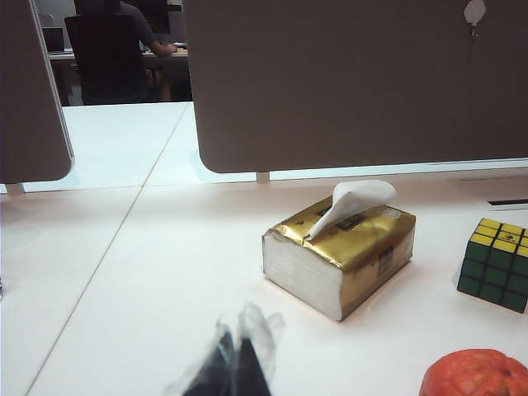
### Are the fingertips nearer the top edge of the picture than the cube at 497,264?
no

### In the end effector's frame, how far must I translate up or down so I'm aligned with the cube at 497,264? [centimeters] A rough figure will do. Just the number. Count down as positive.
14

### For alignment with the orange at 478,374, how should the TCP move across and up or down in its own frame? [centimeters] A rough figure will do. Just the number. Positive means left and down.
[-12, 10]

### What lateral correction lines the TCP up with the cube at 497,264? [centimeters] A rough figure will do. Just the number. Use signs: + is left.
-21

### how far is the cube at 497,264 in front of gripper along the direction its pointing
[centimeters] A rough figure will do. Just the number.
21

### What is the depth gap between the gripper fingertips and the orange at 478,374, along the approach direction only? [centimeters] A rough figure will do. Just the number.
7

